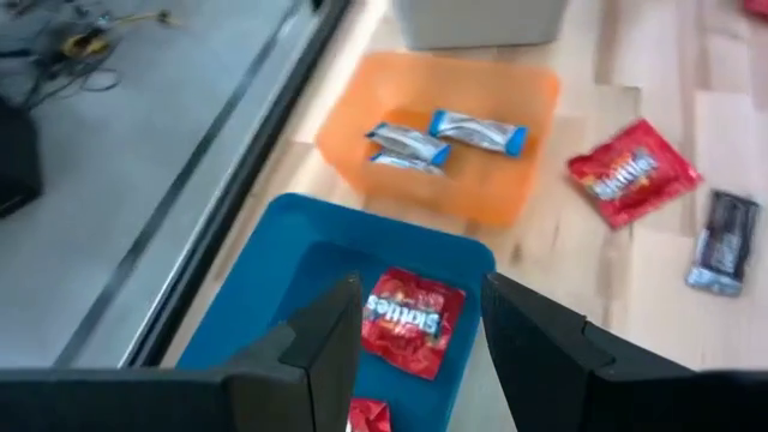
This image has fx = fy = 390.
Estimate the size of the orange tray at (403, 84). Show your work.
Actual span ≈ 19.1 cm
Opposite edges: (337, 102), (540, 153)
Span in pixels = √((540 - 337)² + (153 - 102)²) = 209 px
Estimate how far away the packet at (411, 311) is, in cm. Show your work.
Actual span ≈ 6.8 cm
Opposite edges: (392, 362), (424, 279)
Span in pixels = √((424 - 392)² + (362 - 279)²) = 89 px
Distance from the camera = focal length · actual span / span in pixels = 390 · 6.8 / 89 = 29.8 cm
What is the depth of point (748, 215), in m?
0.29
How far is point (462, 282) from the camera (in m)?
0.32
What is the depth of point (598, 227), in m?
0.32
